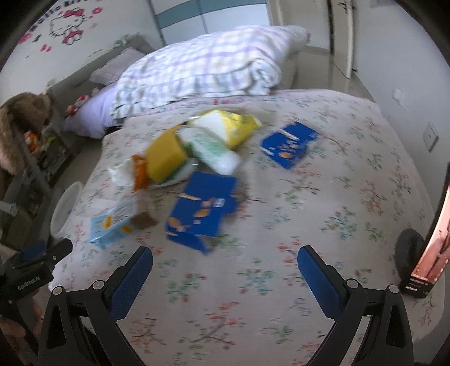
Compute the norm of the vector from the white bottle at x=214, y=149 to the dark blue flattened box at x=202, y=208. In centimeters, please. My estimate is 8.7 centimeters.
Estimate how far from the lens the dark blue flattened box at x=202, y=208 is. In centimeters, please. It's about 21.4 centimeters away.
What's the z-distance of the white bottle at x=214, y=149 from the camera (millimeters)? Roughly 241 millimeters.
